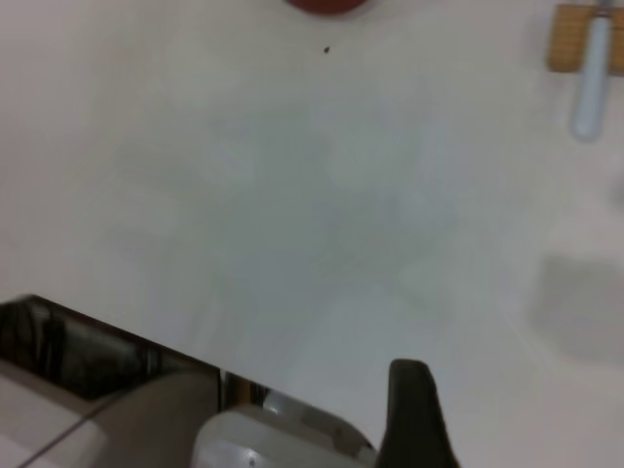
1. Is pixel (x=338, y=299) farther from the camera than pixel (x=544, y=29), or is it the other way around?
Pixel (x=338, y=299)
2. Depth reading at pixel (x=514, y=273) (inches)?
About 14.3 inches
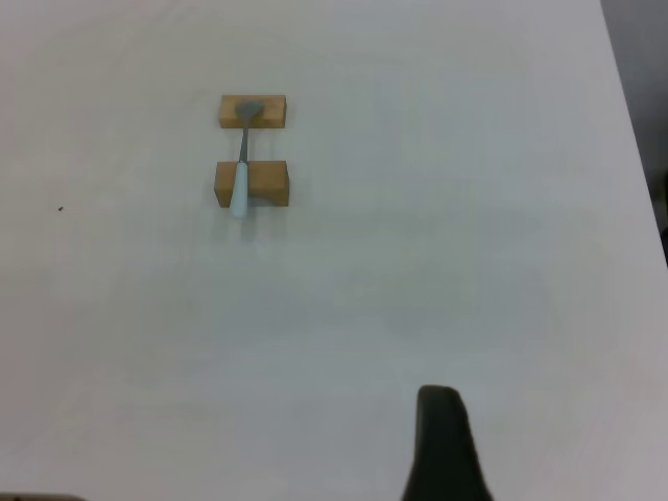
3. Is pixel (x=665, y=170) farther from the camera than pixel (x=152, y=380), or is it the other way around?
Pixel (x=665, y=170)
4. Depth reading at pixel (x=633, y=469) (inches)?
About 17.9 inches
